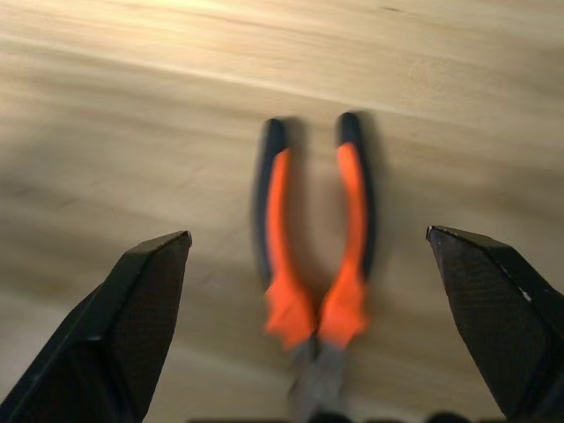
Operator: Give the depth of the spot at column 152, row 177 relative to the camera. A rough figure will do.
Robot: About 18 centimetres from the camera.
Operator: i need the depth for the spot at column 322, row 366
A rough figure will do.
Robot: 14 centimetres or so.
Operator: Please report the distance between the lens and the spot at column 281, row 254. A rough figure will do.
Robot: Close to 15 centimetres.
